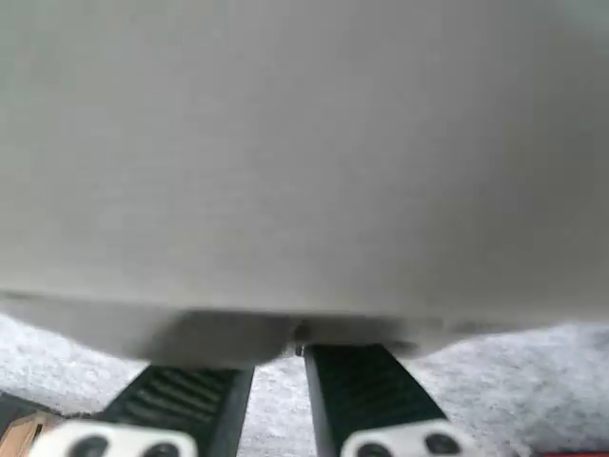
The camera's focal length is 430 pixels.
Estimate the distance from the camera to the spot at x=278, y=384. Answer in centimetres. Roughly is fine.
Approximately 17 cm.
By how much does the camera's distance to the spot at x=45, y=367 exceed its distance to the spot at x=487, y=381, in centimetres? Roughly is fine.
The gap is 7 cm.
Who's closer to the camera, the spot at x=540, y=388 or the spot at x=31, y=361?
The spot at x=540, y=388.
